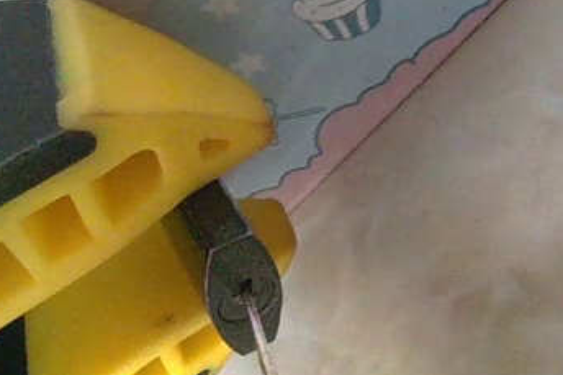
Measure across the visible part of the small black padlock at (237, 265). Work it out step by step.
Real span ≈ 1.2 cm
Opposite edges: (206, 274), (271, 256)
Span in pixels = √((271 - 206)² + (274 - 256)²) = 67 px
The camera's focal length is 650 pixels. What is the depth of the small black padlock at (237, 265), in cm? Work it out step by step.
Depth = focal length × real span / span in pixels = 650 × 1.2 / 67 = 11.6 cm
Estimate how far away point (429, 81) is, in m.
0.140
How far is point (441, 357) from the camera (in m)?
0.114
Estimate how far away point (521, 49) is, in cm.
11.9
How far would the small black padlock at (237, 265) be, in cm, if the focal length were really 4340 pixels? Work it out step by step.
Depth = focal length × real span / span in pixels = 4340 × 1.2 / 67 = 77.7 cm
